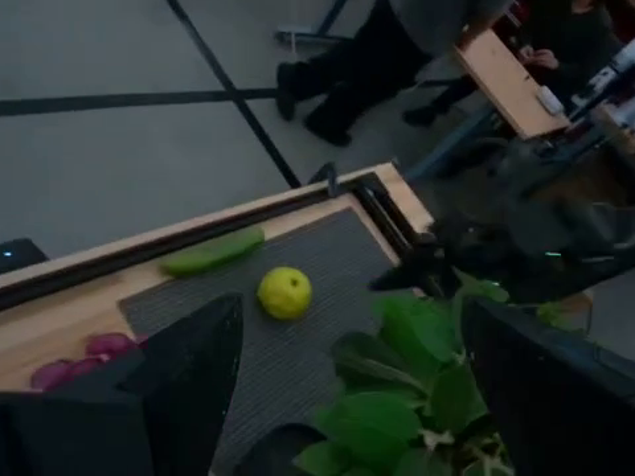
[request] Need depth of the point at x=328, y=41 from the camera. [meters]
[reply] Approximately 3.1 metres.
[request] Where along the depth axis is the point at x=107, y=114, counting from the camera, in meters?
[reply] Roughly 1.8 metres.
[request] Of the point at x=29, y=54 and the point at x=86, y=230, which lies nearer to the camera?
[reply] Closer: the point at x=86, y=230
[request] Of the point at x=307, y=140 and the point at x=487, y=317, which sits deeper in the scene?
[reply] The more distant is the point at x=307, y=140.
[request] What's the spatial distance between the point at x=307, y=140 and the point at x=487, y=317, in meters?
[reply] 2.4 metres
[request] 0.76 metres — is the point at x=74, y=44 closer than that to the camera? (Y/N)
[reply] N
